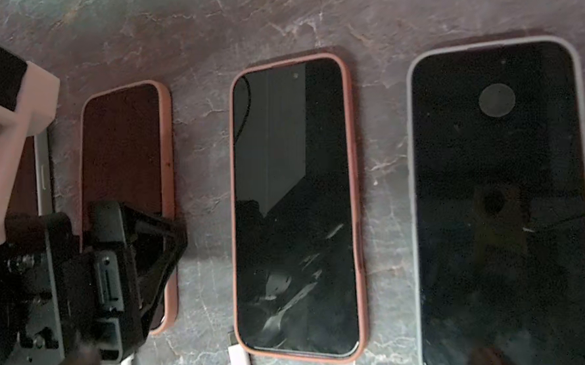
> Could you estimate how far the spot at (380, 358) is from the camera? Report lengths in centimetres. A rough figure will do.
roughly 23 centimeters
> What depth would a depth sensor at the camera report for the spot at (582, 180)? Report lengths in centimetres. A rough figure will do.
roughly 20 centimeters
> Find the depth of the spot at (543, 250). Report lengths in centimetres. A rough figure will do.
roughly 20 centimeters
